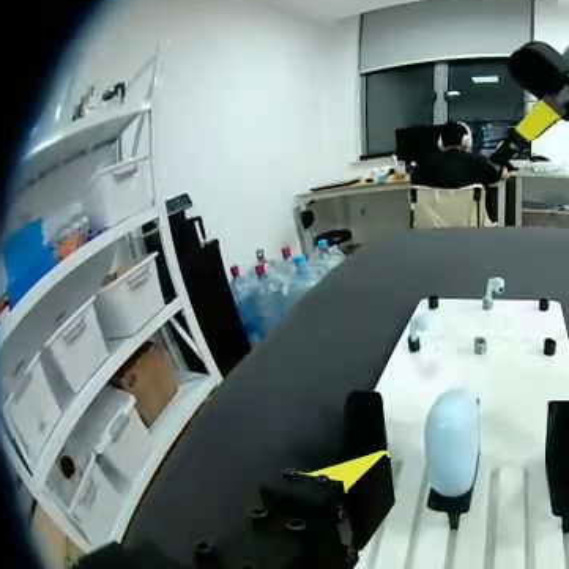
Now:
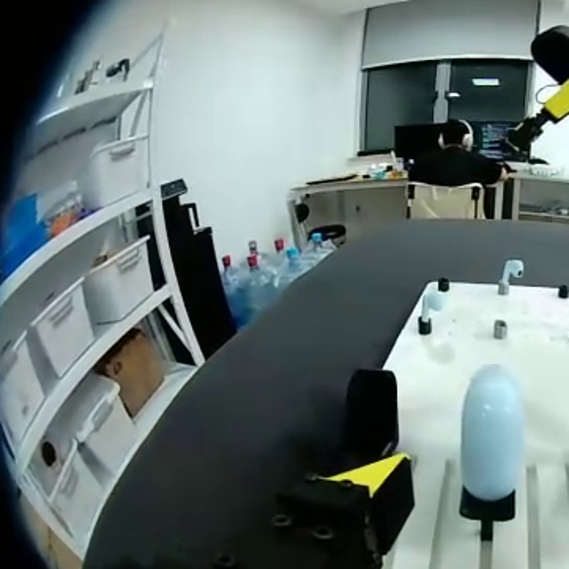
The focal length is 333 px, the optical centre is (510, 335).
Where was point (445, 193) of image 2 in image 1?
[447, 195]
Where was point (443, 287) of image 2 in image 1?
[433, 305]
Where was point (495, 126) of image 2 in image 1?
[495, 125]
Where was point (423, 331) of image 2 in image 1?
[412, 349]
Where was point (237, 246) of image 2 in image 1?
[244, 256]
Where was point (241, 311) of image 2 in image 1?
[252, 319]
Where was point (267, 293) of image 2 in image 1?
[276, 302]
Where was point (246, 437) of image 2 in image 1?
[264, 447]
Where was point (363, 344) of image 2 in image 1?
[360, 362]
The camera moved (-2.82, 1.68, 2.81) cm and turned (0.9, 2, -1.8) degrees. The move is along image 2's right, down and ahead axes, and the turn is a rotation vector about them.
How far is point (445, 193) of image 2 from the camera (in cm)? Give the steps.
Same point in image 1: (447, 195)
Lens distortion: too large to triangulate
Estimated depth ≈ 162.1 cm
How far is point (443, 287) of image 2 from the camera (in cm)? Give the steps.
Same point in image 1: (433, 305)
Lens distortion: small
Corrected for the turn = (433, 305) rotated by (-0.9, -2, 1.8) degrees = (422, 307)
Parallax in x = 422 - 443 = -21 px
Pixels from centre = 422 - 510 = -88 px
Depth = (focal length × move right - pixels from centre × move ahead) / parallax = (333 × (-2.82) - (-88) × 2.81) / (-21) = (-939.06 - (-247.28)) / (-21) = -691.78 / (-21) = 32.9 cm
